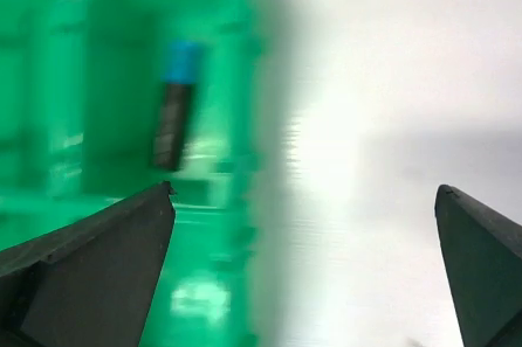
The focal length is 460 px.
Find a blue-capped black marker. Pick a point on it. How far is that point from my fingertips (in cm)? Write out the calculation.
Where the fingertips would meet: at (302, 196), depth ≈ 14.9 cm
Blue-capped black marker: at (184, 53), depth ≈ 35.6 cm
Forward = object depth - fingertip depth = 35.6 - 14.9 = 20.7 cm
Right of the fingertips ≈ -10.0 cm
Down from the fingertips ≈ -8.4 cm
Total distance = √(forward² + right² + down²) = √(20.7² + (-10.0)² + (-8.4)²) = 24.5 cm
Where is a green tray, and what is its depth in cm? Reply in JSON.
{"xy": [61, 82], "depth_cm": 30.2}
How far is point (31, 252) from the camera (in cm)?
8.8
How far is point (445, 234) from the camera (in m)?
0.140
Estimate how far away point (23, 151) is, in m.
0.391
